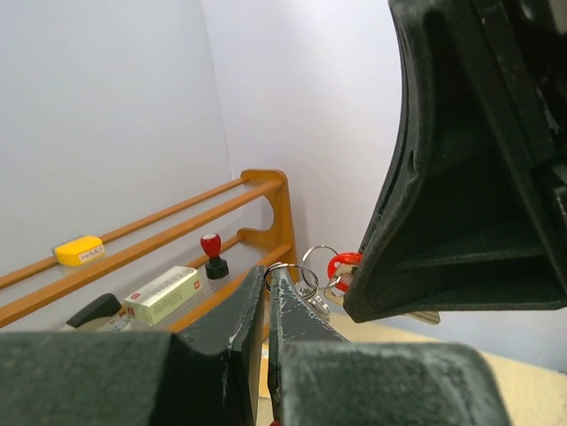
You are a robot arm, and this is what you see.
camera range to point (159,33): 63.4 centimeters
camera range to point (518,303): 11.1 centimeters
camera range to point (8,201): 47.0 centimeters
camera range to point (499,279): 12.0 centimeters
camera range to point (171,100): 66.7 centimeters
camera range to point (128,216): 61.4 centimeters
